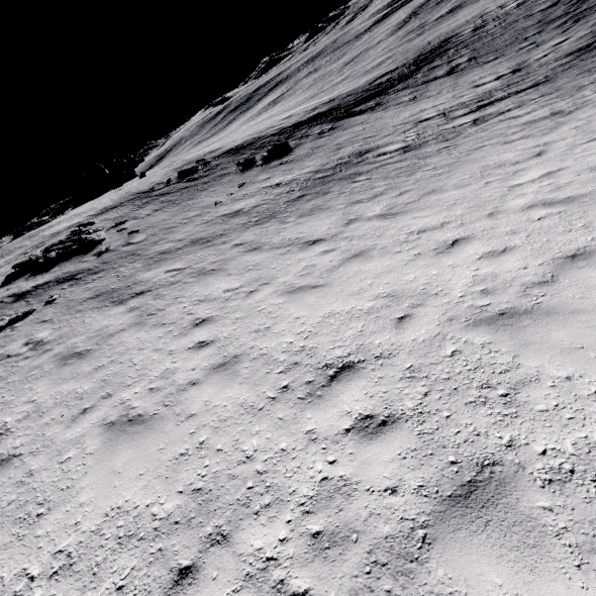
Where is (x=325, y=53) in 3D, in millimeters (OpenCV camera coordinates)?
(6699, -59957, 78647)

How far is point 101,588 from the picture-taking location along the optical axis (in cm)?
319

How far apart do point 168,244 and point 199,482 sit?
12517 mm

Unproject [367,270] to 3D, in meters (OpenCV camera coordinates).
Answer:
(1.53, -0.62, 7.20)

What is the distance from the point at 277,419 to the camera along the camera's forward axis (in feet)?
14.2

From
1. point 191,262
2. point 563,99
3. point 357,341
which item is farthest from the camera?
point 563,99

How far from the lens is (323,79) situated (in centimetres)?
5254

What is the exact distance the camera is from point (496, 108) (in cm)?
1579

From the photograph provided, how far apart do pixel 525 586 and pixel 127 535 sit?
12.3ft

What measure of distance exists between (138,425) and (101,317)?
5.87 m

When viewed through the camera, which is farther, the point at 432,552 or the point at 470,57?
the point at 470,57

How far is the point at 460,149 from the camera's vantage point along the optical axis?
43.7 feet

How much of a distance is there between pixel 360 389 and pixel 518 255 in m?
3.85

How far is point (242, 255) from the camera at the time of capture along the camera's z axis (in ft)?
35.1

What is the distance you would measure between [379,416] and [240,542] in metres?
1.93

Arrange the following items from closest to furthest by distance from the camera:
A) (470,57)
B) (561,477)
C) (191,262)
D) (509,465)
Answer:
(561,477), (509,465), (191,262), (470,57)

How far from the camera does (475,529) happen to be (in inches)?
102

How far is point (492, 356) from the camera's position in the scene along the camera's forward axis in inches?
158

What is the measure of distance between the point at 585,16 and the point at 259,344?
28735 millimetres

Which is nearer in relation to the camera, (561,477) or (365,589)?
(365,589)

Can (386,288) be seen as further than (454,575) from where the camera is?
Yes

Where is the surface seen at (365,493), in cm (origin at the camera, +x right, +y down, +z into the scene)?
(64, 187, 313)

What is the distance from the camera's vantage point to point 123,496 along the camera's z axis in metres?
4.04
